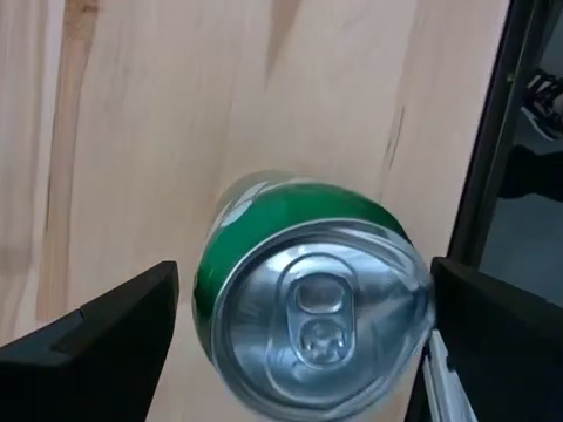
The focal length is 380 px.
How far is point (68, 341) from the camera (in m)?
0.06
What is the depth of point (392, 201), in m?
0.22
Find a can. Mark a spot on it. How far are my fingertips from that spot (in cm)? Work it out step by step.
Where the fingertips would meet: at (299, 280), depth ≈ 11.0 cm
Can: at (314, 317), depth ≈ 9.1 cm
Ahead = object depth − fingertip depth = 9.1 − 11.0 = -1.9 cm
Right of the fingertips ≈ 0.2 cm
Down from the fingertips ≈ 0.6 cm
Distance = √(ahead² + right² + down²) = √((-1.9)² + 0.2² + 0.6²) = 2.0 cm
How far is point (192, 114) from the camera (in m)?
0.20
